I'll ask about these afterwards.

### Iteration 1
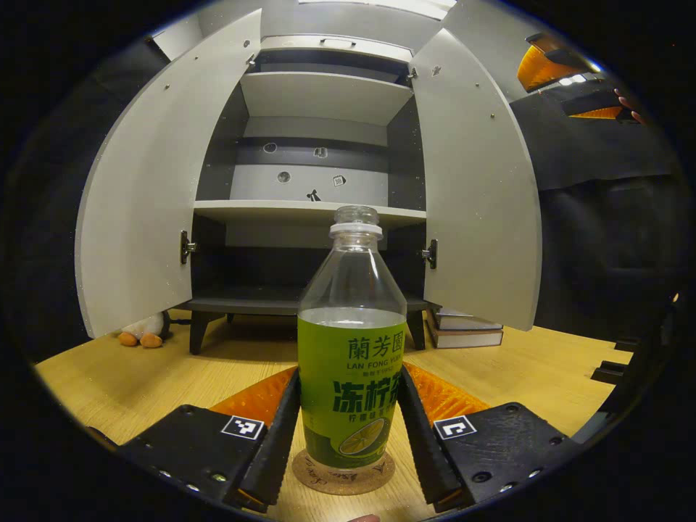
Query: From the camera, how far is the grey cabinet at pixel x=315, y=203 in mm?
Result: 378 mm from the camera.
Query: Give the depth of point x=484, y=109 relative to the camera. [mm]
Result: I'd say 236 mm.

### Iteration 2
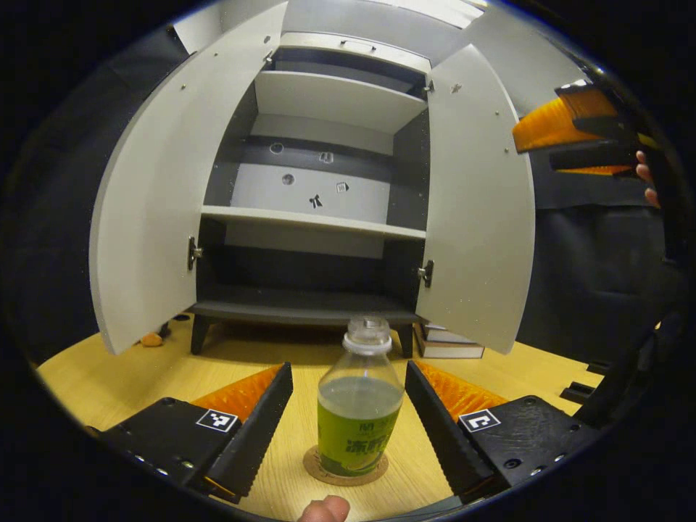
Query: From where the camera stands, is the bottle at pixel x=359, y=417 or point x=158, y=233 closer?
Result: The bottle at pixel x=359, y=417 is nearer.
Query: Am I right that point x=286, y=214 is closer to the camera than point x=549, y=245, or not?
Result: Yes.
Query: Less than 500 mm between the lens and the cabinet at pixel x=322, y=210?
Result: No.
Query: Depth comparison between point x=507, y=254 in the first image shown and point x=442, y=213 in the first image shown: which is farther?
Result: point x=442, y=213 in the first image shown
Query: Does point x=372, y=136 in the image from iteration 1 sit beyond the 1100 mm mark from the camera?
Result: No.

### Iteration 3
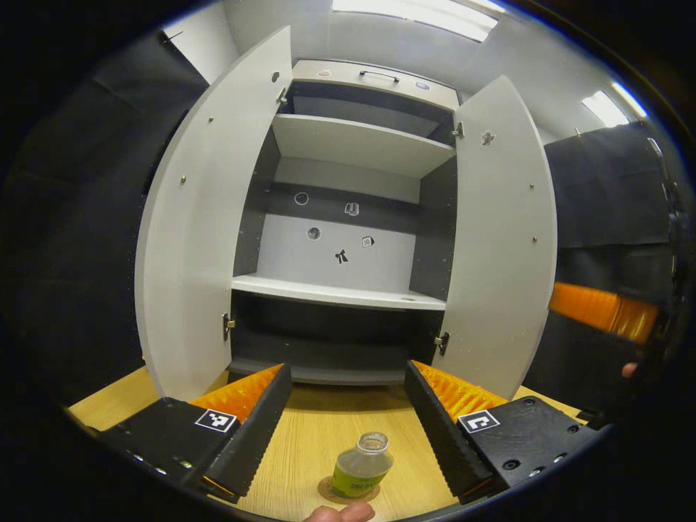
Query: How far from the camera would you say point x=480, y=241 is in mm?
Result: Estimated at 382 mm.
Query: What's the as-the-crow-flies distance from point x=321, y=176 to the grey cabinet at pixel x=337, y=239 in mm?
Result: Somewhere around 228 mm.
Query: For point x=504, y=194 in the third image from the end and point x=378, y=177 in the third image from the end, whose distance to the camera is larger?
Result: Point x=378, y=177 in the third image from the end sits farther back.
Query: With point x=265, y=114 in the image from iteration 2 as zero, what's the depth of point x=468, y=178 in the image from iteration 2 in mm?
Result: My estimate is -228 mm.
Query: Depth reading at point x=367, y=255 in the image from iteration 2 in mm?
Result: Its depth is about 681 mm.
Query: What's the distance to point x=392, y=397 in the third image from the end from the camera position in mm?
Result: It's roughly 105 mm from the lens.
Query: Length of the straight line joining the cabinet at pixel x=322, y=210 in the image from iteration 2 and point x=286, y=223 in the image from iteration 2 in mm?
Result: Around 243 mm.
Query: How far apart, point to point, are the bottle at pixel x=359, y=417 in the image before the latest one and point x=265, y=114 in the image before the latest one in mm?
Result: Roughly 834 mm in a straight line.
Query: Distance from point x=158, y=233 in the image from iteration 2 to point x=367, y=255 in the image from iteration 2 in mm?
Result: 552 mm or so.
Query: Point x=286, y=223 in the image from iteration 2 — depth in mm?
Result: Close to 443 mm.
